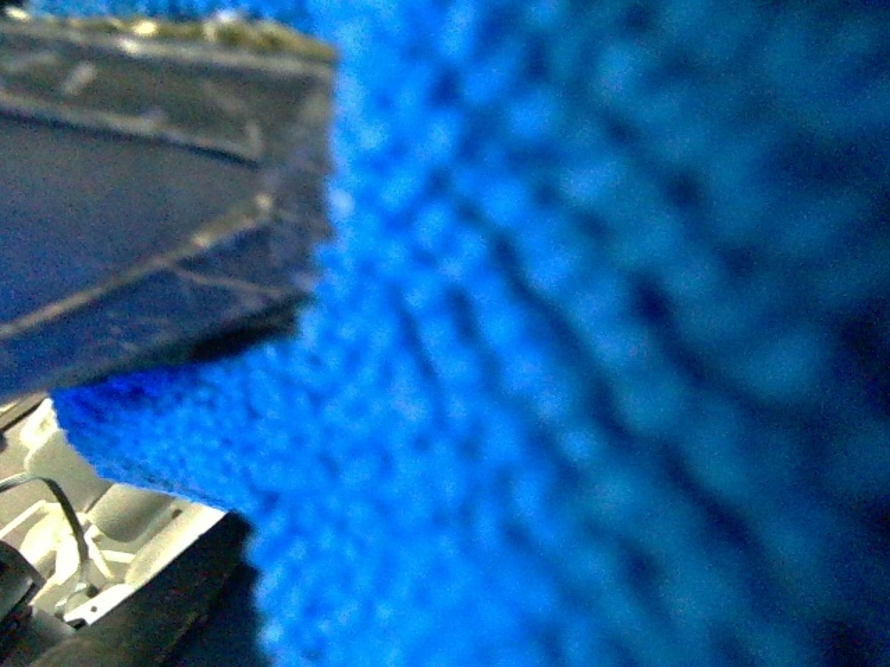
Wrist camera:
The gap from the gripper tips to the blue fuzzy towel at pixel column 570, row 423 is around 2 in.
